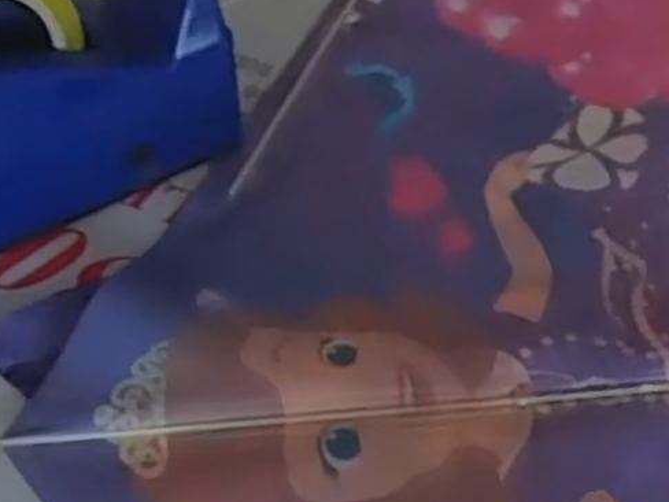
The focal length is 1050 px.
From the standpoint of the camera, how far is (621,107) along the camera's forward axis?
0.55 meters

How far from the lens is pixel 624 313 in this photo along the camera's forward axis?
45.4 centimetres

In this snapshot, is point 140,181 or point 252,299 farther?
point 140,181

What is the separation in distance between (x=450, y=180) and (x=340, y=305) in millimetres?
104

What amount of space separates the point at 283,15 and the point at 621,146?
0.20m

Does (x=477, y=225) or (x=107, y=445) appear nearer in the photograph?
(x=107, y=445)

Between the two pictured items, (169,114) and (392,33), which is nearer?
(169,114)

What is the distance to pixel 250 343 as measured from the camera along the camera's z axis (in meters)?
0.43

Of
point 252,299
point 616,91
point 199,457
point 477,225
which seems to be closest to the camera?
point 199,457

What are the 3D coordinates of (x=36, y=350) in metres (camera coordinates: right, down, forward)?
(-0.125, 0.042, 0.432)

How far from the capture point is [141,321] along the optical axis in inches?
17.06

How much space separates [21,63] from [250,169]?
5.02 inches

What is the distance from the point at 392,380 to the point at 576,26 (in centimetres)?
26.9

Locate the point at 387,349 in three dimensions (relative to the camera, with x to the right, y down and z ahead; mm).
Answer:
(22, 40, 432)

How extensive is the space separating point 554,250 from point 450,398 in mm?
101

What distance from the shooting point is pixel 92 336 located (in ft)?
1.41

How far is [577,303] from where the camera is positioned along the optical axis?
45.6 cm

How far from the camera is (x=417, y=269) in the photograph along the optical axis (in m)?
0.47

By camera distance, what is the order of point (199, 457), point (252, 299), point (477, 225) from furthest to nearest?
point (477, 225) → point (252, 299) → point (199, 457)

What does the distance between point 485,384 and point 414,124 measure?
168mm

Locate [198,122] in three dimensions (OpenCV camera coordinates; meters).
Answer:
(-0.064, -0.060, 0.490)

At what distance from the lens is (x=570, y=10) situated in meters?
0.60

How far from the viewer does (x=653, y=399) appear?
0.43 m
